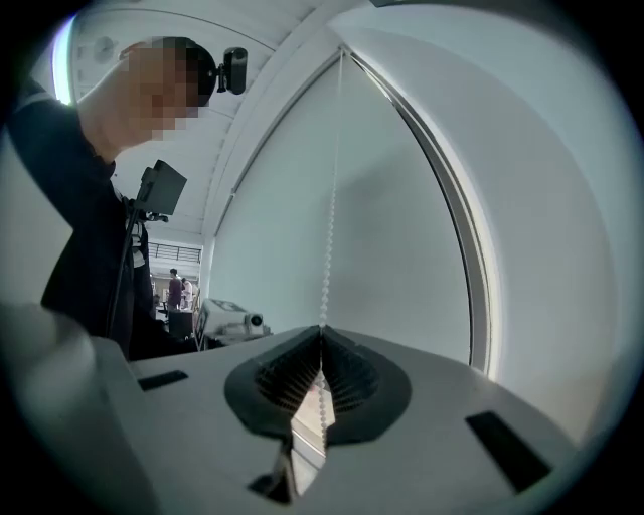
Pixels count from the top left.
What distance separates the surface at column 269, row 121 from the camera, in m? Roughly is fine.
0.89 m
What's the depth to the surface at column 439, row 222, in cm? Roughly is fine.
24 cm
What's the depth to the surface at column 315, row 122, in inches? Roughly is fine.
23 in
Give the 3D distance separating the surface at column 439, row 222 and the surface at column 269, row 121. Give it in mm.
1313 mm
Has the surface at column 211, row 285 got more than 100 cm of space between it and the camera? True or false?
True
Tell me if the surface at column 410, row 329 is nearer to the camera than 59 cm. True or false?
True
